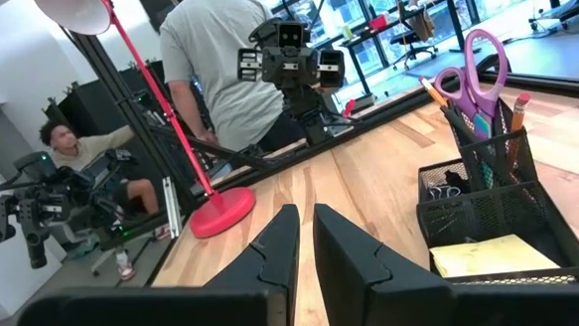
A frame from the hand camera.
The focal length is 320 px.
Q1. distance from camera to point <402, 56> in feet? Return JSON.
A1. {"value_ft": 11.7}

Q2. How far into the scene is point <281, 25>, counting from the camera in feet? Return JSON.
A2. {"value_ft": 1.8}

Q3. How far does point <196, 241> lie from the point of view of this shot in feet? Return JSON.
A3. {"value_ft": 2.0}

Q4. When you look at this picture and think about how far things are from the camera, which would you say is nearer, point <9, 8> or point <398, 78>? Return JSON.
A4. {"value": "point <9, 8>"}

Q5. Pick the nearer of point <15, 142> and point <429, 144>. Return JSON.
A5. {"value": "point <429, 144>"}

